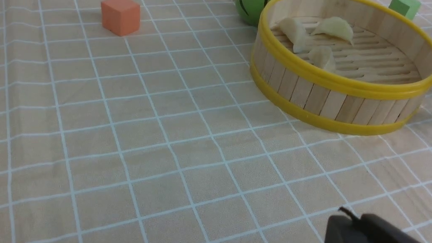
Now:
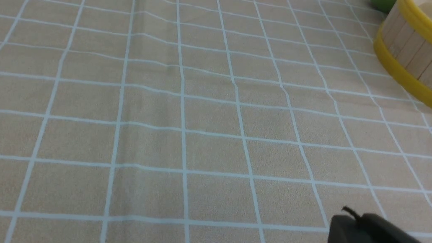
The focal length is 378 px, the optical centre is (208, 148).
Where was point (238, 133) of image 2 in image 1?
[134, 215]
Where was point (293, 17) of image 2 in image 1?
[171, 61]
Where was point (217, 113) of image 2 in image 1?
[111, 200]
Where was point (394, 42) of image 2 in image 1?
[263, 68]
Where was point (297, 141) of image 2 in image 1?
[190, 204]
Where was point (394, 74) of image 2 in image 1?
[270, 97]
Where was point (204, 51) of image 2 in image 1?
[89, 131]
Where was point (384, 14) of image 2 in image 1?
[257, 28]
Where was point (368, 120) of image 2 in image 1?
[251, 157]
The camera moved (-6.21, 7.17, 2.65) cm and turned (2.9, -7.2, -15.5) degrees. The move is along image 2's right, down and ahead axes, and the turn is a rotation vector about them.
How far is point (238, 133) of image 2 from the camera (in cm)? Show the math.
In image 1: (134, 215)
Lens distortion: small
Without the rotation = (134, 215) rotated by (-2.9, 7.2, 15.5) degrees = (164, 217)
Shift in y = 217 − 133 = 84 px
Pixels from centre = 217 − 148 = 69 px
Depth = (focal length × move down − pixels from centre × move ahead) ÷ shift = (378 × 7.17 − 69 × 2.65) ÷ 84 = (2710.26 − 182.85) ÷ 84 = 2527.41 ÷ 84 = 30.1 cm
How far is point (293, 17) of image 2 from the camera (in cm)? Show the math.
In image 1: (171, 61)
Lens distortion: small
Without the rotation = (171, 61) rotated by (-2.9, 7.2, 15.5) degrees = (240, 81)
Shift in y = 81 − 17 = 64 px
Pixels from centre = 81 − 148 = -67 px
Depth = (focal length × move down − pixels from centre × move ahead) ÷ shift = (378 × 7.17 − (-67) × 2.65) ÷ 64 = (2710.26 − (-177.55)) ÷ 64 = 2887.81 ÷ 64 = 45.1 cm
